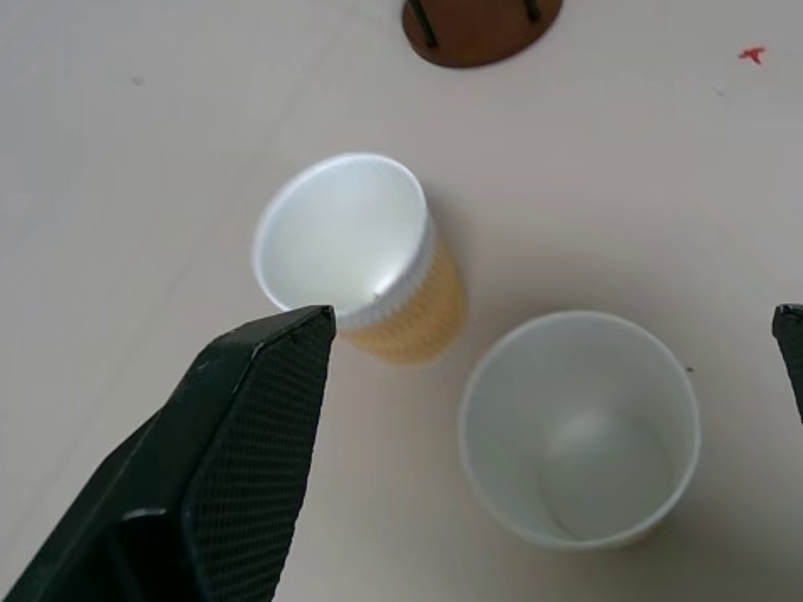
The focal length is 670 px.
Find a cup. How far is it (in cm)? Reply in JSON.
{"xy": [577, 410], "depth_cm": 28.2}
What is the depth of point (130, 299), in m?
0.391
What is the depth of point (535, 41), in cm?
38.8
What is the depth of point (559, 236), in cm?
33.0
